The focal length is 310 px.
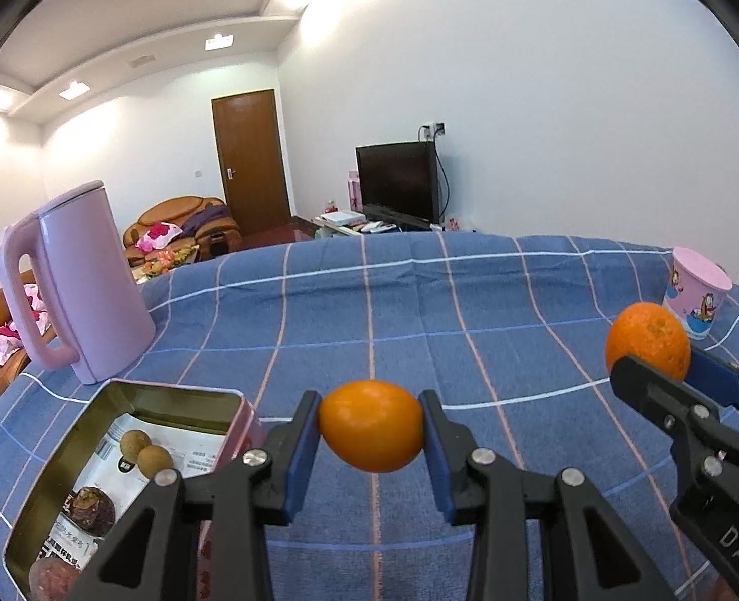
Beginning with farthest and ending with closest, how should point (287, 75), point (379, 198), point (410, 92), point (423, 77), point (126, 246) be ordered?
1. point (287, 75)
2. point (126, 246)
3. point (379, 198)
4. point (410, 92)
5. point (423, 77)

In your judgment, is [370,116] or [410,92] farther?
[370,116]

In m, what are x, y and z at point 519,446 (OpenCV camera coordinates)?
(0.095, 0.090, 0.161)

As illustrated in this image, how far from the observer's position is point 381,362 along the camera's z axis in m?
0.250

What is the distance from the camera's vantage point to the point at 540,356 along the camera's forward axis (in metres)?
0.234

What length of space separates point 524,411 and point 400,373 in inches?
3.95

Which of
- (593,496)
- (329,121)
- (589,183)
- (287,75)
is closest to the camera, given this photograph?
(593,496)

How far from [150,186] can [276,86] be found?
85.86 inches

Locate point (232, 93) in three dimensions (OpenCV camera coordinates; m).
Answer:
(-1.826, -2.836, 3.151)

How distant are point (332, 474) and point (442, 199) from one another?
1.649 metres

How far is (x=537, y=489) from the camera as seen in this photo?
0.062 m

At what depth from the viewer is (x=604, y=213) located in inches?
32.67

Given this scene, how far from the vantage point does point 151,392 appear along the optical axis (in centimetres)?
17.8

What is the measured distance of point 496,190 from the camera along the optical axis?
1.276 metres

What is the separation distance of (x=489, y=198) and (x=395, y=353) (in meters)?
1.320

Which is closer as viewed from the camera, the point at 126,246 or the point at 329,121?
the point at 329,121

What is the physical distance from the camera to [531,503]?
0.058 meters

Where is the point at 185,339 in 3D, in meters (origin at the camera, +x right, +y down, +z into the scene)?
(-0.212, 0.041, 0.307)

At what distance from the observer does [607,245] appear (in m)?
0.315

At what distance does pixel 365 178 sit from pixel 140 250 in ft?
8.161

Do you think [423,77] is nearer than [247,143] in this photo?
Yes

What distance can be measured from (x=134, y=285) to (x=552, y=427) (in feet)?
1.481

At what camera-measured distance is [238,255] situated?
1.187ft
